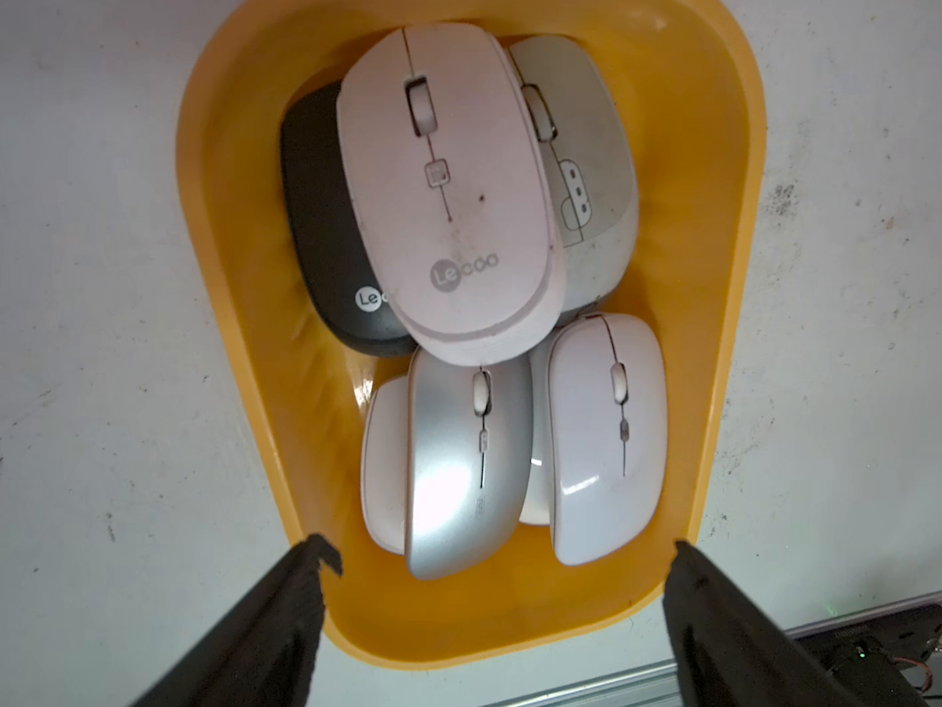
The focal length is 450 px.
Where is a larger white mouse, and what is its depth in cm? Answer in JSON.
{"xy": [444, 170], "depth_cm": 12.6}
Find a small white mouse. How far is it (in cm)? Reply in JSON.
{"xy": [608, 398], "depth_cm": 17.9}
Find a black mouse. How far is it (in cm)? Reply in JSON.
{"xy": [354, 312], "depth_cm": 16.6}
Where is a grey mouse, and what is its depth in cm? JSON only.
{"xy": [471, 403], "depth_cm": 17.3}
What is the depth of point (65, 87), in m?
0.15
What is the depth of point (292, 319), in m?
0.16
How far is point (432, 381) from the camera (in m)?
0.17
